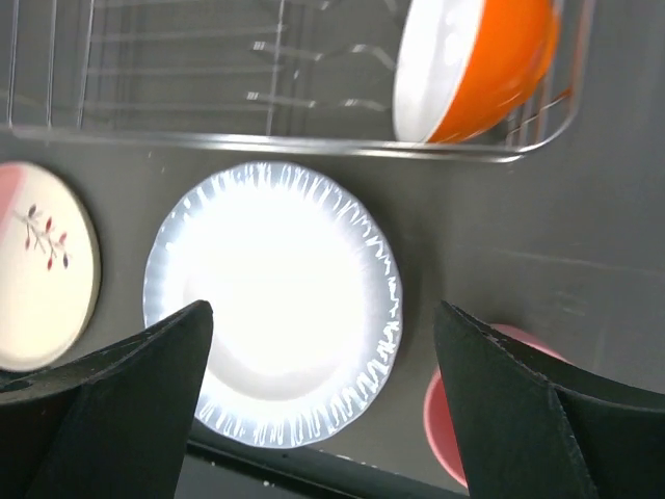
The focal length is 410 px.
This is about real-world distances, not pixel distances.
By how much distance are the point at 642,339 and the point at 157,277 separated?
35.1 centimetres

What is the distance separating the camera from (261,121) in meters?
0.339

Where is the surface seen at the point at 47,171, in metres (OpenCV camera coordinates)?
(-0.282, -0.081, 0.399)

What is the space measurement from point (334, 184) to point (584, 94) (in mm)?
177

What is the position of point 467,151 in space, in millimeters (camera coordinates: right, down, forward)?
(96, -73, 291)

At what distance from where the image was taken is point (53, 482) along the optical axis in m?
0.065

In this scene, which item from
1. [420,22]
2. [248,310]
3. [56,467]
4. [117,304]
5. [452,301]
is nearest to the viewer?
[56,467]

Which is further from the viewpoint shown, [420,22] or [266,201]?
[266,201]

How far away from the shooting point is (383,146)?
0.307 m

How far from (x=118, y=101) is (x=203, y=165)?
116 mm

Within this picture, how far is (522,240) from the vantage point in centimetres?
28.1

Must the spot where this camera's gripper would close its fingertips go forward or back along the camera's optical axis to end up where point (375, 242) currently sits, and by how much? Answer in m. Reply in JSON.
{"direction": "forward", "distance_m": 0.125}

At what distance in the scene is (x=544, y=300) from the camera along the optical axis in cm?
27.6

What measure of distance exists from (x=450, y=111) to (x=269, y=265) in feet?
0.605

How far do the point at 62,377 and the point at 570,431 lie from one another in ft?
0.300

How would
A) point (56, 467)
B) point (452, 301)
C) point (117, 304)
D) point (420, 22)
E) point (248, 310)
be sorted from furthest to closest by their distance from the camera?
1. point (117, 304)
2. point (248, 310)
3. point (452, 301)
4. point (420, 22)
5. point (56, 467)

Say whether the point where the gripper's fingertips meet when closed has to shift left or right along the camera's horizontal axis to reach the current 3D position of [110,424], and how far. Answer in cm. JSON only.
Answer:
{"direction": "left", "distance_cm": 3.9}

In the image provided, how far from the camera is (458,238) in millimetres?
293

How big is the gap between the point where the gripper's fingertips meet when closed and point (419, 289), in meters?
0.167

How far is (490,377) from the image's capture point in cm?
9.7

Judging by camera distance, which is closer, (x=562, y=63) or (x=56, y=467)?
(x=56, y=467)

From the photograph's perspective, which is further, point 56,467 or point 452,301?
point 452,301

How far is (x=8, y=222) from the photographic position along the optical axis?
0.420 meters

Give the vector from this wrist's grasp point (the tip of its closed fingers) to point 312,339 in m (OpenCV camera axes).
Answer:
(-0.012, 0.047, 0.167)

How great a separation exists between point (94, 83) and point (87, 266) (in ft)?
0.585

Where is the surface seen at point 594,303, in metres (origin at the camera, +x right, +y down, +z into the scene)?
(0.174, 0.033, 0.268)

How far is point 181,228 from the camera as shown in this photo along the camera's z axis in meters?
0.323
